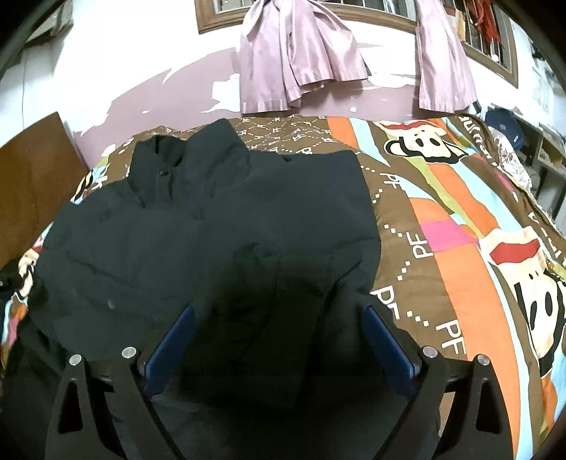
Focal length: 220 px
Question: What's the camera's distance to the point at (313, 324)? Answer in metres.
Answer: 0.13

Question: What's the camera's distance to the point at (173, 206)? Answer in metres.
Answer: 0.27

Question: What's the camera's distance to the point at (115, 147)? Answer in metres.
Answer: 0.80

